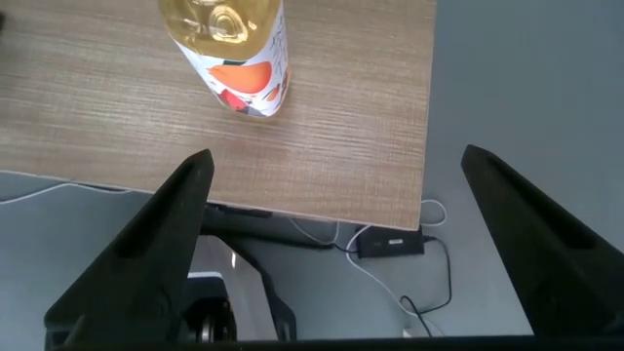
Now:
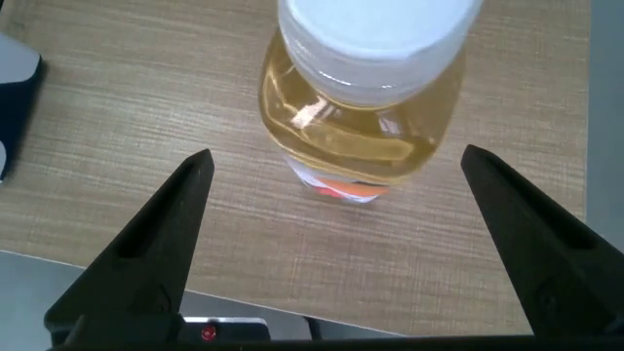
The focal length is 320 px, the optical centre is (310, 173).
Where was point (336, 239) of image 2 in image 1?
[248, 147]
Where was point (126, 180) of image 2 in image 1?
[80, 108]
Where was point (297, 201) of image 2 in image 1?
[219, 120]
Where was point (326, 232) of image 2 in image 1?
[240, 142]
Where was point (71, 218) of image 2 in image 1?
[33, 139]
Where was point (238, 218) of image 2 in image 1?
[173, 134]
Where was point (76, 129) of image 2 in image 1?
[34, 68]
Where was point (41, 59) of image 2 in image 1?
out of view
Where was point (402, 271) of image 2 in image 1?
[296, 168]
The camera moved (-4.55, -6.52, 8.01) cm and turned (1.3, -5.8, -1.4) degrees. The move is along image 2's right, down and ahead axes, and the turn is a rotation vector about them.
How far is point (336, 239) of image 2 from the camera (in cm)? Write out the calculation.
In image 1: (248, 147)
Lens distortion: small
With the camera's turn undone = (248, 147) rotated by (-1.3, 5.8, 1.4) degrees = (282, 154)
Parallax in y = 154 - 239 = -85 px
Pixels from centre = 154 - 173 = -19 px
Depth = (focal length × move down - pixels from centre × move ahead) / parallax = (320 × (-6.52) - (-19) × 8.01) / (-85) = (-2086.4 - (-152.19)) / (-85) = -1934.21 / (-85) = 22.8 cm
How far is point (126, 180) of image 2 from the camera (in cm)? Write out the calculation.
In image 1: (80, 108)
Lens distortion: small
With the camera's turn undone = (80, 108) rotated by (-1.3, 5.8, 1.4) degrees = (128, 115)
Parallax in y = 115 - 180 = -65 px
Pixels from centre = 115 - 173 = -58 px
Depth = (focal length × move down - pixels from centre × move ahead) / parallax = (320 × (-6.52) - (-58) × 8.01) / (-65) = (-2086.4 - (-464.58)) / (-65) = -1621.82 / (-65) = 25.0 cm
